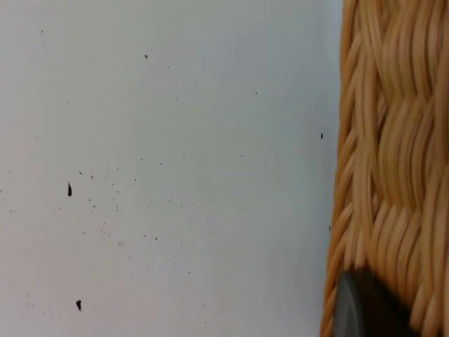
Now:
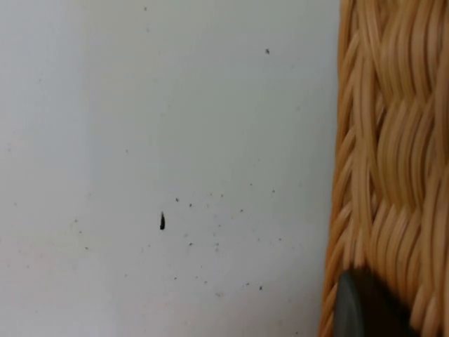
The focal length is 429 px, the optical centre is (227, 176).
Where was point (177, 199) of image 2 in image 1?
[80, 173]
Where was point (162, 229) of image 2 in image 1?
[69, 195]
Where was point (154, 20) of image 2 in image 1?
[48, 40]
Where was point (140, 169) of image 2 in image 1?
[46, 150]
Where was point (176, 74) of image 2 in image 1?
[69, 78]
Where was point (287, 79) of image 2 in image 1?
[162, 77]
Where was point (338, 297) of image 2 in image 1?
on the gripper
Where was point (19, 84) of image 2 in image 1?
out of view
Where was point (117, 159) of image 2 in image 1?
[27, 144]
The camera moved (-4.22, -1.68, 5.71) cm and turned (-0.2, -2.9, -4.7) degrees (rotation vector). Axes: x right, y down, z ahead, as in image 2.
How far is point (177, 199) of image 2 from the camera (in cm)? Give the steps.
In image 1: (80, 173)
Lens distortion: small
With the camera's turn undone = (80, 173) rotated by (0.2, 2.9, 4.7) degrees = (105, 161)
Parallax in x = 105 - 177 = -72 px
Pixels from centre = 105 - 227 = -122 px
Depth = (focal length * move right - pixels from centre * move ahead) / parallax = (429 * (-4.22) - (-122) * 5.71) / (-72) = (-1810.38 - (-696.62)) / (-72) = -1113.76 / (-72) = 15.5 cm
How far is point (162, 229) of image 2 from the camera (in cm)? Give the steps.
In image 1: (69, 195)
Lens distortion: small
With the camera's turn undone = (69, 195) rotated by (0.2, 2.9, 4.7) degrees = (92, 181)
Parallax in x = 92 - 162 = -70 px
Pixels from centre = 92 - 227 = -135 px
Depth = (focal length * move right - pixels from centre * move ahead) / parallax = (429 * (-4.22) - (-135) * 5.71) / (-70) = (-1810.38 - (-770.85)) / (-70) = -1039.53 / (-70) = 14.9 cm
